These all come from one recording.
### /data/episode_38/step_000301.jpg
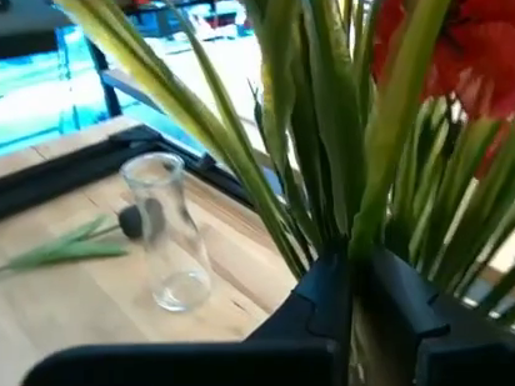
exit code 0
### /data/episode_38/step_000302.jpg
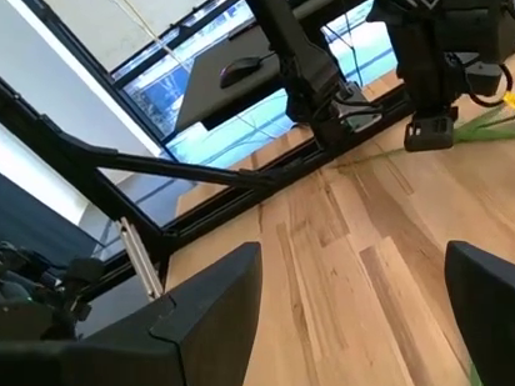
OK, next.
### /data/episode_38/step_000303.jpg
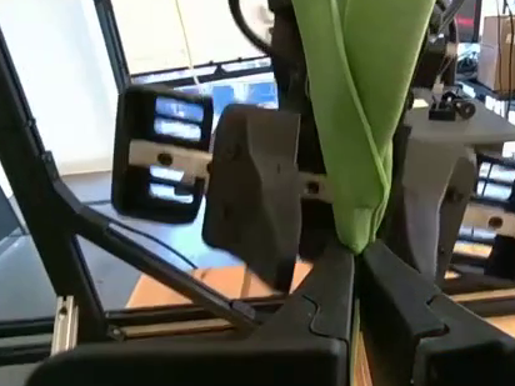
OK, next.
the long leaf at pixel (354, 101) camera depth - 4 in.
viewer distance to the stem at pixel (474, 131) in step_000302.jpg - 20 in.
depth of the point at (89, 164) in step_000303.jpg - 122 in.
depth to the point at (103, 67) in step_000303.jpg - 111 in.
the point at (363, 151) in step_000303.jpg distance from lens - 4 in.
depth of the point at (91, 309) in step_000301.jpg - 16 in.
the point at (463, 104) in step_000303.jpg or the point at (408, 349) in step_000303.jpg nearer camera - The point at (408, 349) in step_000303.jpg.
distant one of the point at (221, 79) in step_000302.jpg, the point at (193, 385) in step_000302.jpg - The point at (221, 79) in step_000302.jpg.
